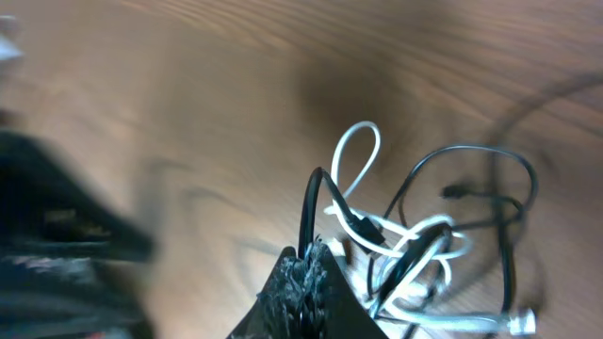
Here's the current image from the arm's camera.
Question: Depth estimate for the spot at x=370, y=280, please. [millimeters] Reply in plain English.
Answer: I'd say 257 millimeters.

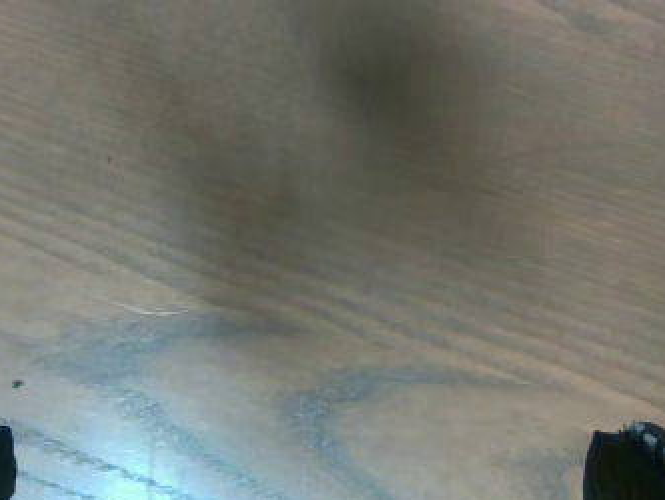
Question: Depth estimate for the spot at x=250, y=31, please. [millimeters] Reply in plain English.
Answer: I'd say 308 millimeters.

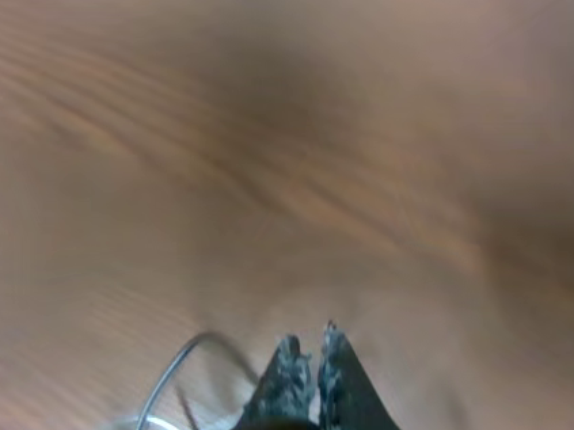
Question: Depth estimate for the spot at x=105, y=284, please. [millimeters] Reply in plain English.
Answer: I'd say 268 millimeters.

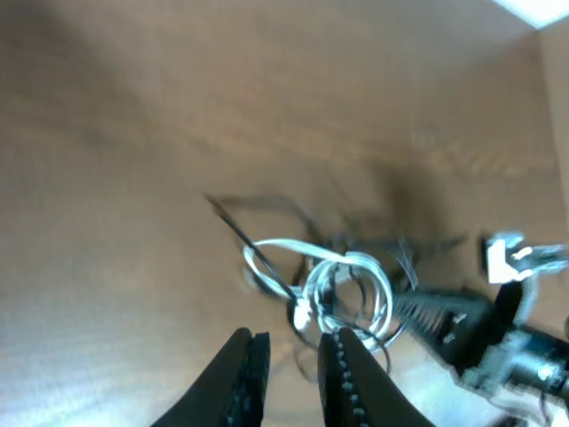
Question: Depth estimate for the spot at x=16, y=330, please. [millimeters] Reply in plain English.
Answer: I'd say 245 millimeters.

